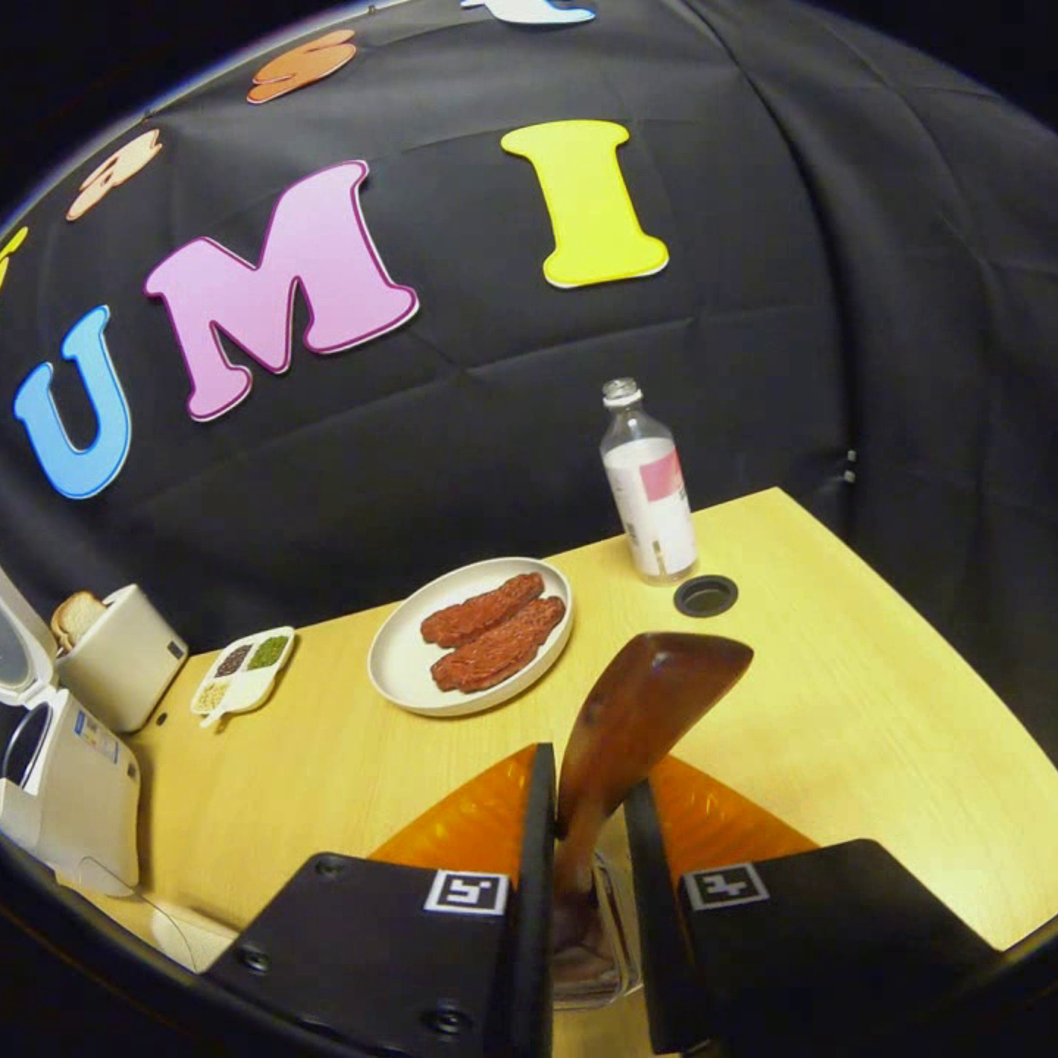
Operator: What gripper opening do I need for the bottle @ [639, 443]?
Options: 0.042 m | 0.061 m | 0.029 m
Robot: 0.061 m
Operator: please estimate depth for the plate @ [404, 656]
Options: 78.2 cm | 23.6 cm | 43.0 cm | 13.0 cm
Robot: 43.0 cm
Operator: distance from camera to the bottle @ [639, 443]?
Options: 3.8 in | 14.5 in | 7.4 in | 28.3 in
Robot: 14.5 in
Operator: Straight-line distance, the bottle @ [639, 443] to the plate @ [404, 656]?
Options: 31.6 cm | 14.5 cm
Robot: 31.6 cm
